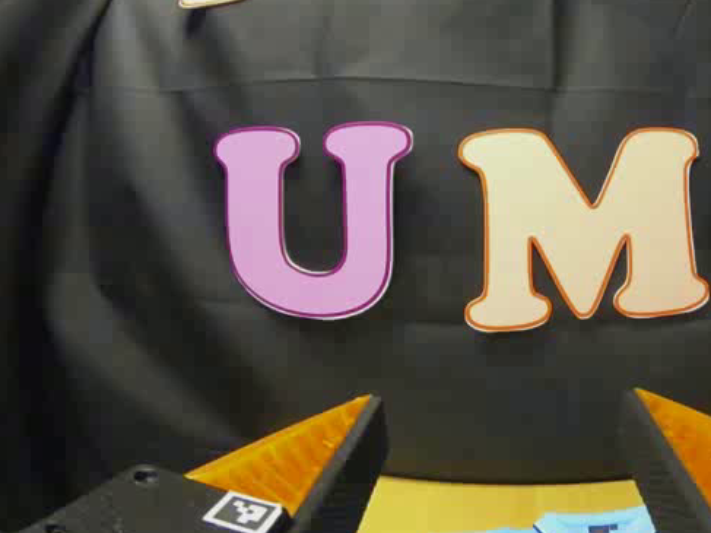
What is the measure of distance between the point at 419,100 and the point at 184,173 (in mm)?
390

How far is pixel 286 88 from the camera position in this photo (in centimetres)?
65.2

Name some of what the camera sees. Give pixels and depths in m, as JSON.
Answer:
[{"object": "wooden table", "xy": [437, 510], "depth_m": 0.572}]

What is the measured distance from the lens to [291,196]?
650 millimetres

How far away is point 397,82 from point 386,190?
17.7cm

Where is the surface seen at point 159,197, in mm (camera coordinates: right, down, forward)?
(-329, -109, 716)

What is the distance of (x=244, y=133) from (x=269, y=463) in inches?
24.73

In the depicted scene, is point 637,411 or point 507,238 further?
point 507,238

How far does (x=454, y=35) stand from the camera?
58.8 cm

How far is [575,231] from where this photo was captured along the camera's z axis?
53.0cm

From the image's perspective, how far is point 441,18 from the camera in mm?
596

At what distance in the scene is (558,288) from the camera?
21.53 inches

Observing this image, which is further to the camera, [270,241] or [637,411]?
[270,241]

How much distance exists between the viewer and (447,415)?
2.036 ft

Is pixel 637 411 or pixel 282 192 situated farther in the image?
pixel 282 192

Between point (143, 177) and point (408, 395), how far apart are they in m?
0.56

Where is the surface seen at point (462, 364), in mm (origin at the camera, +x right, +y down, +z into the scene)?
(134, 150, 601)

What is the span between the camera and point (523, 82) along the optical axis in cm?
55.6
